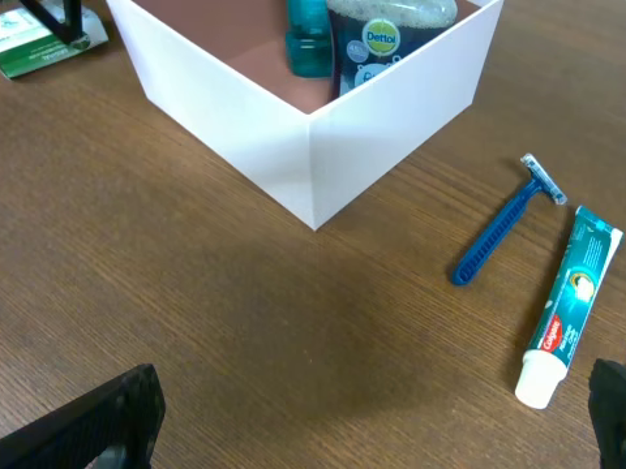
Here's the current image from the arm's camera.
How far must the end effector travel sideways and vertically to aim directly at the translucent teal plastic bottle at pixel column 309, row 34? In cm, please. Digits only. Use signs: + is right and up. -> (-4.8, +7.6)
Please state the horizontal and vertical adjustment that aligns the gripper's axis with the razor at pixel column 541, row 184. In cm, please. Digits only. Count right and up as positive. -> (+12.6, -2.4)
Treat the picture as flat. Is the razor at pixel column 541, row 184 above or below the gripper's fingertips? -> above
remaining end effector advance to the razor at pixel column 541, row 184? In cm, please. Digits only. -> 22.1
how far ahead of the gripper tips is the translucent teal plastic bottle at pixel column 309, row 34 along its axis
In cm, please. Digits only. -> 31.1
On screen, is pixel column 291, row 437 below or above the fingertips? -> below
